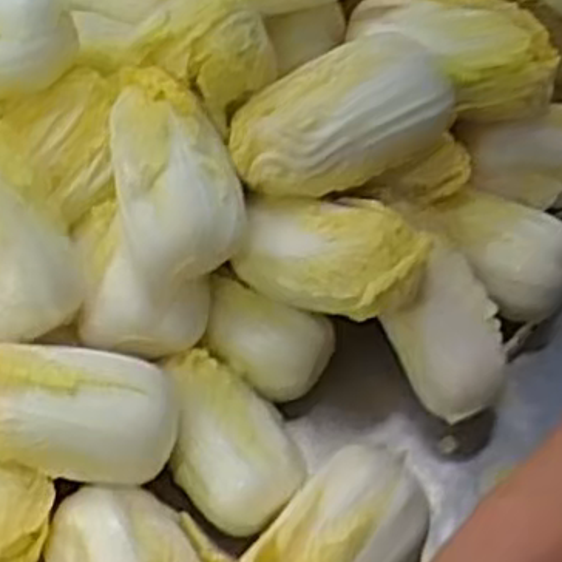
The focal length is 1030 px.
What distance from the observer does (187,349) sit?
25.63 inches

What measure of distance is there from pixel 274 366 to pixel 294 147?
5.76 inches

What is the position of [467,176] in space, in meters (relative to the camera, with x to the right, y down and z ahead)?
(0.128, -0.072, 0.713)

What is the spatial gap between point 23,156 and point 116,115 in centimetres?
6.7

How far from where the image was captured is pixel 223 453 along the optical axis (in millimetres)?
615

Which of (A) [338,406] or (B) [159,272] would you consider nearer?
(B) [159,272]

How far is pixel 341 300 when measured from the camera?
612 millimetres

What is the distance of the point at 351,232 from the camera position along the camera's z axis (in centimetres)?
60.7

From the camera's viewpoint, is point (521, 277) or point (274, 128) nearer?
point (274, 128)

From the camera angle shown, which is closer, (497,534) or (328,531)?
(497,534)

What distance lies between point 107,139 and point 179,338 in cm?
13.3

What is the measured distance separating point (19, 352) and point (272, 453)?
160mm

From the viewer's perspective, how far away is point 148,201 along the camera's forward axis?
595 millimetres

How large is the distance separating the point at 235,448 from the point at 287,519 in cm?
5.6

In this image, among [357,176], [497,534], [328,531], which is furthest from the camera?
[357,176]

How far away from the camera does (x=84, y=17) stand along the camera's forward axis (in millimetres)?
740

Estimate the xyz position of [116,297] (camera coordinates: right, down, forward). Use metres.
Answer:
(-0.100, 0.010, 0.632)

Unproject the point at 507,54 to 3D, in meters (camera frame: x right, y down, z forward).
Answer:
(0.153, -0.153, 0.694)

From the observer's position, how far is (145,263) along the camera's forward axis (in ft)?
1.966

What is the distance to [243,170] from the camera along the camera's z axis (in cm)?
62.7

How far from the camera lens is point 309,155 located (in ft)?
2.022

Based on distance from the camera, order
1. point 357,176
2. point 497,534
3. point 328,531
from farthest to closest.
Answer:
point 357,176
point 328,531
point 497,534

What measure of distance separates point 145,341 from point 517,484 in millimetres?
298
